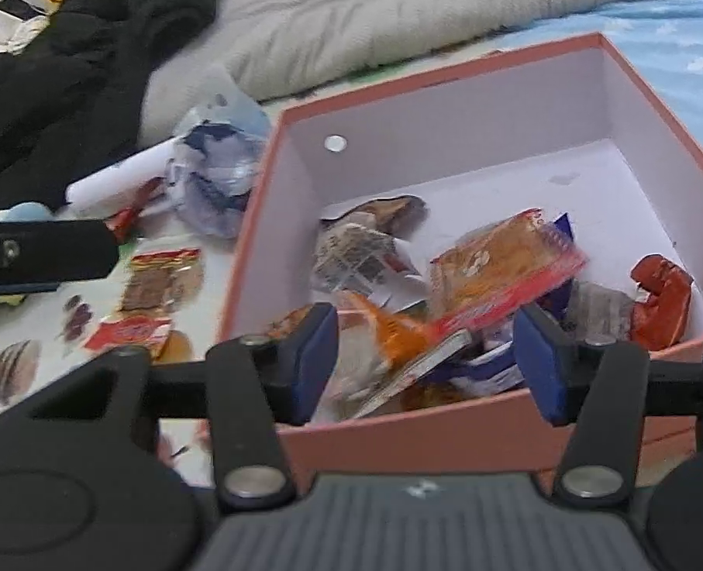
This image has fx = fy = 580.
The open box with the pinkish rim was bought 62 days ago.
Give me the depth of the point at (39, 213).
Answer: 23.2 inches
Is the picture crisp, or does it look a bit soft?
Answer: The picture looks a bit soft and grainy, with fine details such as the print on the wrappers hard to make out.
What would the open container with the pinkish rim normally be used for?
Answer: It is a box, normally used for holding or storing things.
Which one is deeper in the image, the point at (243, 310) or the point at (282, 88)?
Answer: the point at (282, 88)
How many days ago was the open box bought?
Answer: The open box was bought 62 days ago.
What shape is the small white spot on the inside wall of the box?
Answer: Round, like a small disc
Compute the depth of the red wrapped sweet located at (661, 300) in camera coordinates.
Answer: 13.0 inches
